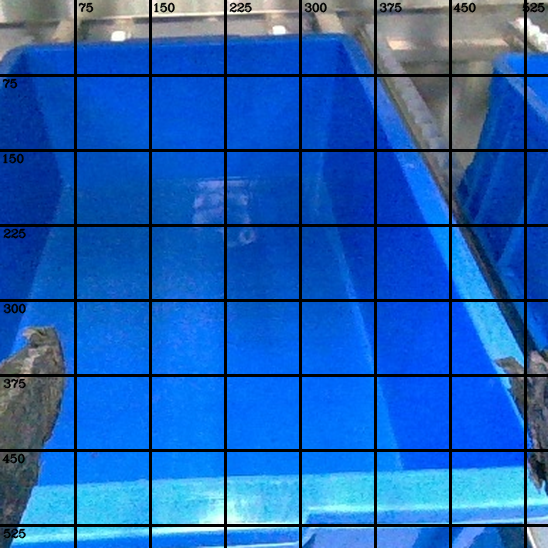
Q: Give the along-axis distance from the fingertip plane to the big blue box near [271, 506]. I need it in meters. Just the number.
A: 0.062
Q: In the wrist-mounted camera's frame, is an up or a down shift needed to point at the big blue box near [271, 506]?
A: down
